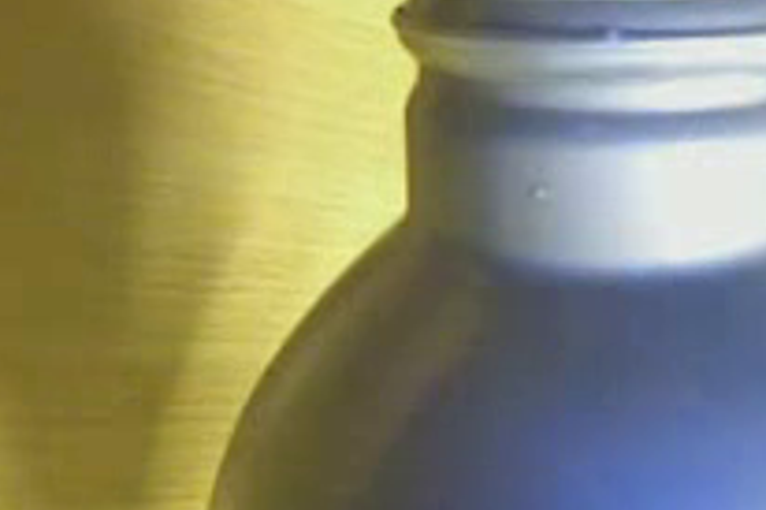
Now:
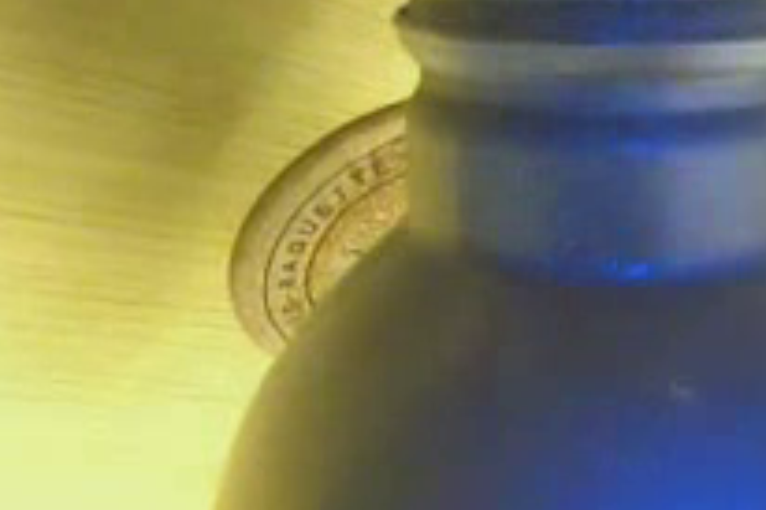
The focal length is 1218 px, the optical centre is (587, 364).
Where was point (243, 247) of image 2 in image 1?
hidden
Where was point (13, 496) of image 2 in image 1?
out of view
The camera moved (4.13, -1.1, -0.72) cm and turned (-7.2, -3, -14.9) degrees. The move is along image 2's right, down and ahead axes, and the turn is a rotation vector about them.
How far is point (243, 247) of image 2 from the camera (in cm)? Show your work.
Match in image 1: hidden, so can't triangulate
Depth by eye ~ 28.4 cm
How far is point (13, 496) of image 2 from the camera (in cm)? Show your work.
Match in image 1: out of view, so can't triangulate
Depth by eye ~ 30.2 cm
